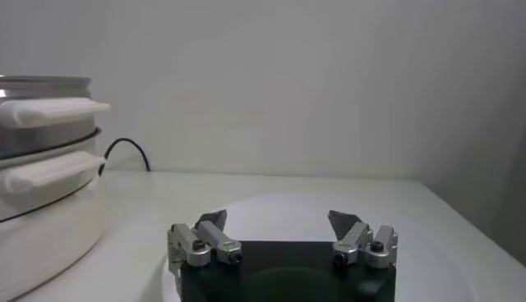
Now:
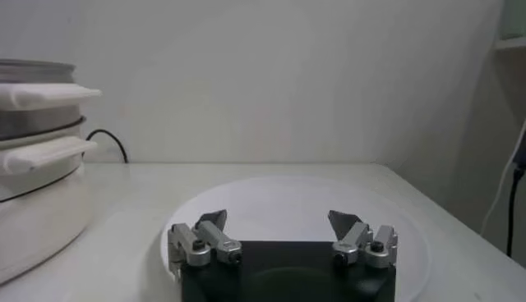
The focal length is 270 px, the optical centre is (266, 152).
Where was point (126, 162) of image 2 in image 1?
[149, 170]
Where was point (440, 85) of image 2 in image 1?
[486, 94]
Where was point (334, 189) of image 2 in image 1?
[359, 211]
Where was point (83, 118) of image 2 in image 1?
[98, 130]
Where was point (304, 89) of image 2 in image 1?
[329, 98]
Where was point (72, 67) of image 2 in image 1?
[87, 80]
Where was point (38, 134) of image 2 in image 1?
[45, 151]
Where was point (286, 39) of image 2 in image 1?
[310, 46]
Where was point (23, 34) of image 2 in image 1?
[56, 46]
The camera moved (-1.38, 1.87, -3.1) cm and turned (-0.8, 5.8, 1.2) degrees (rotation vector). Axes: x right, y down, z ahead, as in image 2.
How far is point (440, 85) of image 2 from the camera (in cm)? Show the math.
Same point in image 1: (486, 94)
Lens distortion: small
With the camera's turn undone = (486, 94) rotated by (0.8, -5.8, -1.2) degrees = (443, 90)
Shift in y = 90 − 85 = 5 px, too small to triangulate
Depth by eye ≈ 61.9 cm
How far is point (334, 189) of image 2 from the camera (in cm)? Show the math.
Same point in image 1: (359, 211)
Lens distortion: small
With the camera's turn undone = (359, 211) rotated by (0.8, -5.8, -1.2) degrees = (330, 204)
Shift in y = 204 − 189 = 15 px
Pixels from centre = 204 − 152 = 52 px
Depth = (focal length × move down − pixels from centre × move ahead) ÷ shift = (270 × 1.87 − 52 × (-3.1)) ÷ 15 = (504.9 − (-161.2)) ÷ 15 = 666.1 ÷ 15 = 44.4 cm
